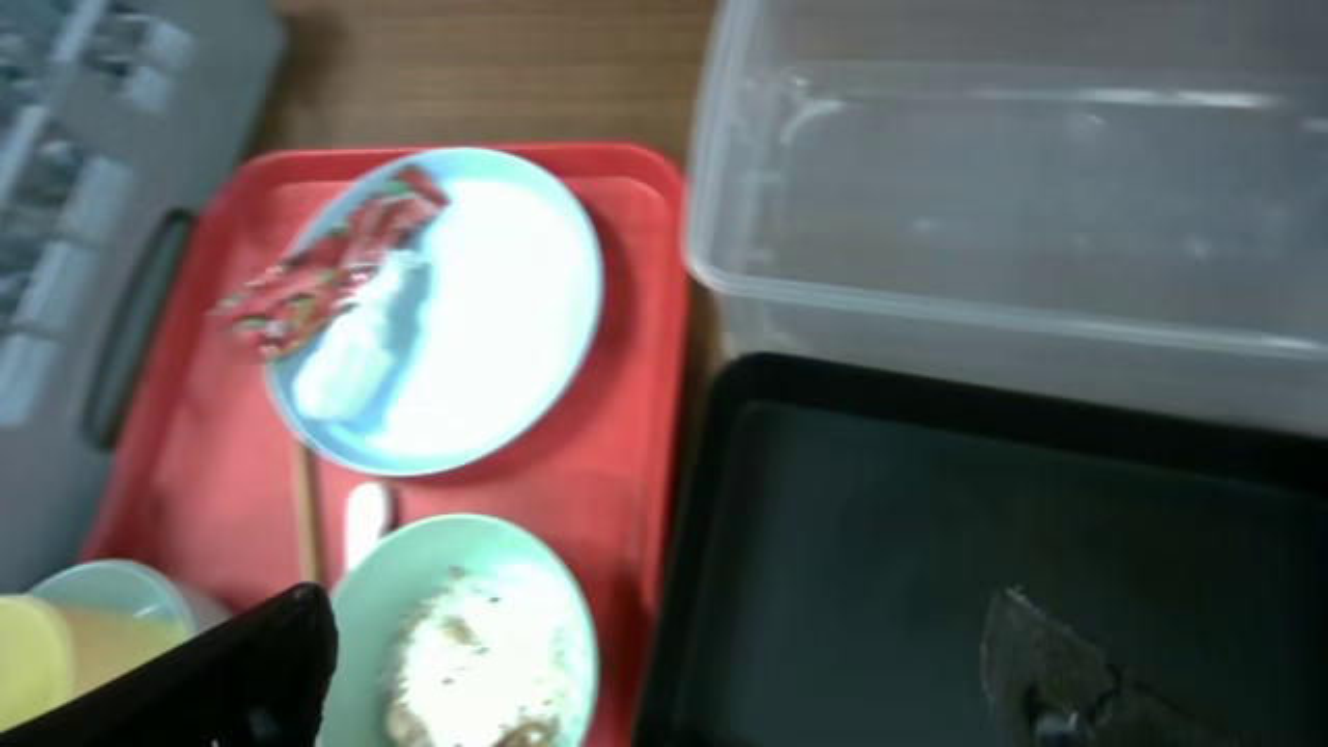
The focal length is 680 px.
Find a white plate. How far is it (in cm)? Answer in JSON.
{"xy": [494, 318], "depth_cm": 35.8}
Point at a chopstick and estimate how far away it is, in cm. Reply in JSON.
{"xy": [301, 457], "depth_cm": 35.1}
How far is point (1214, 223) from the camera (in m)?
0.31
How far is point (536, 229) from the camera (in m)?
0.37
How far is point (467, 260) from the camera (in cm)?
37.3
